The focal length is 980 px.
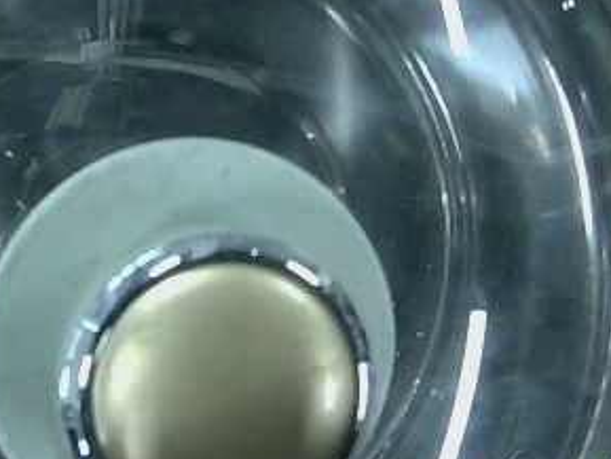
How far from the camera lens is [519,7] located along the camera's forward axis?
0.693 ft

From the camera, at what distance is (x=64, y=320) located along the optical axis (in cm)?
15.2

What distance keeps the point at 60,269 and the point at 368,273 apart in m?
0.051

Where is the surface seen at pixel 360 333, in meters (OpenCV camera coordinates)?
(0.008, 0.015, 0.142)

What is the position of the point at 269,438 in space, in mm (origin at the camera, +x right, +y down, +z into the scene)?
(-5, 29, 138)

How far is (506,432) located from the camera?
0.237m

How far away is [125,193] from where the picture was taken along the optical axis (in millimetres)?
154

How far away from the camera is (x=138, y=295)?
13.3cm

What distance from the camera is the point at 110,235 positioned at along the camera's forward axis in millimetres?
153

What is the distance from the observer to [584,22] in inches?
8.18

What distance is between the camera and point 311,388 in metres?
0.139

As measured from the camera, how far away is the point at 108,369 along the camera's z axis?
13.2cm

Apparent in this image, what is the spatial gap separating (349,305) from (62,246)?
0.046 m

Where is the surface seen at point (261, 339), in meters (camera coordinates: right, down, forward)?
(-0.006, 0.015, 0.136)

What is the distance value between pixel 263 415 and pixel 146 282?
2.5cm

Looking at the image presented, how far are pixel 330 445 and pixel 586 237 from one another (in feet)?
0.346
